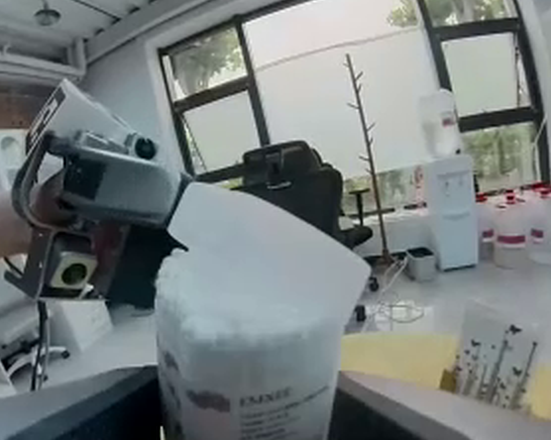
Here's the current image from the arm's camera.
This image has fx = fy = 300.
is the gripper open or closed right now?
it's open, with its jaws apart on either side of the clear cup.
Point 52,318 vs point 238,183: is the first one farther from the camera? Return a boolean.
False
distance from the spot at 248,385 to point 96,46? [metres] Number only.
3.78
Say the depth of the spot at 248,385. [metres] Number only.
0.06
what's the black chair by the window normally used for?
it's normally used for sitting on, like when working at a desk.
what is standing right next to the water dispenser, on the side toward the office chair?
a tall wooden coat rack is standing next to it.
